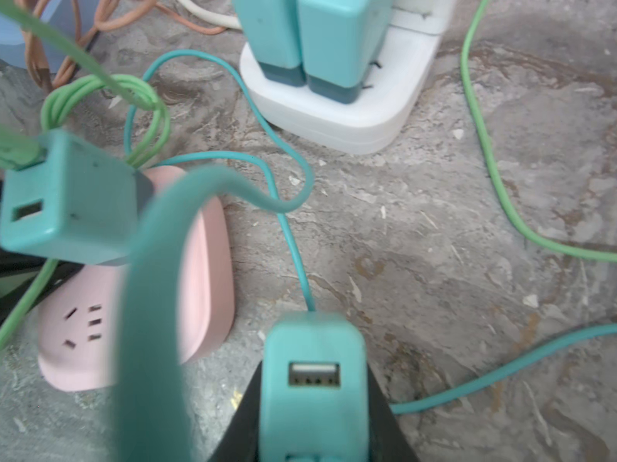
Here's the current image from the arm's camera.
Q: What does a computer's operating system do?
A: It manages the computer's hardware and lets other programs run.
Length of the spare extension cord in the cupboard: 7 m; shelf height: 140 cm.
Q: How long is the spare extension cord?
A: The spare extension cord is 7 m long.
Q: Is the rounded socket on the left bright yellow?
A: No, it's pink.
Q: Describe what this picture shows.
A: Several colored plugs and cables lie around a pink socket and a white power strip on a mottled gray surface.
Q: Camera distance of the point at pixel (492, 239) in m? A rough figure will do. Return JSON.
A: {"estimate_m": 0.13}
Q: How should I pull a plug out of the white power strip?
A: Grip the plug's body firmly and pull it straight out, rather than tugging on the cable.
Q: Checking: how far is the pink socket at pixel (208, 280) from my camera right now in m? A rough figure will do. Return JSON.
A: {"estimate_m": 0.12}
